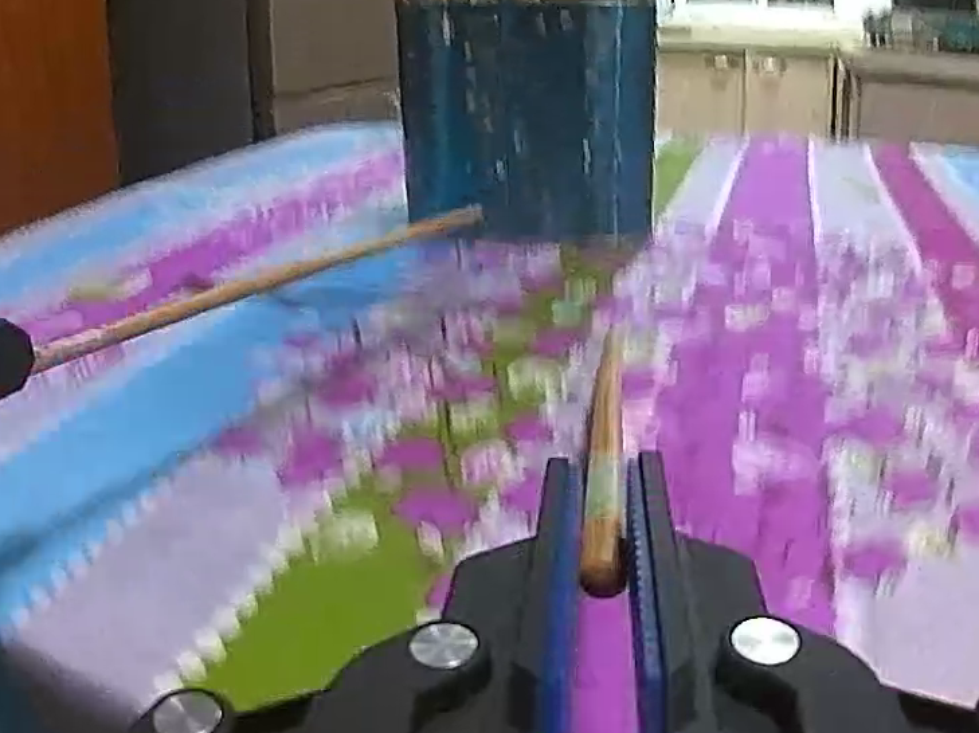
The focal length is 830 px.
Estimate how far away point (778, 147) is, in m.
0.784
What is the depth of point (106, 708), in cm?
13.8
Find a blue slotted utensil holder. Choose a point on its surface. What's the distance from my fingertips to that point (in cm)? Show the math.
Where the fingertips would meet: pixel (611, 515), depth ~ 12.9 cm
Blue slotted utensil holder: pixel (529, 118), depth ~ 43.4 cm
Forward = object depth - fingertip depth = 43.4 - 12.9 = 30.5 cm
Right of the fingertips ~ -4.1 cm
Down from the fingertips ~ -12.7 cm
Straight-line distance = sqrt(forward**2 + right**2 + down**2) = sqrt(30.5**2 + (-4.1)**2 + (-12.7)**2) = 33.3 cm
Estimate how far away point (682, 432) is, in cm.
26.4
